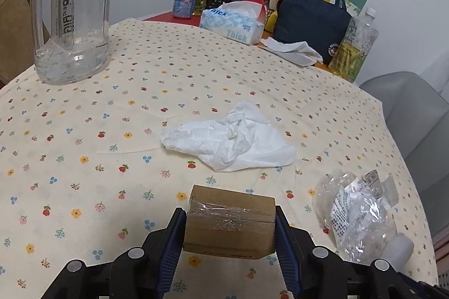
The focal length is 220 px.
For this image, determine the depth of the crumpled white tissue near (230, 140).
About 7 inches

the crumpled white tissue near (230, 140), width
About 2 inches

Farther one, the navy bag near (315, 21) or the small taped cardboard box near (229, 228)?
The navy bag

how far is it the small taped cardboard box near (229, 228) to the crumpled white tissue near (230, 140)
About 4 inches

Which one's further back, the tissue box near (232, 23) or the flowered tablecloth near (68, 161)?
The tissue box

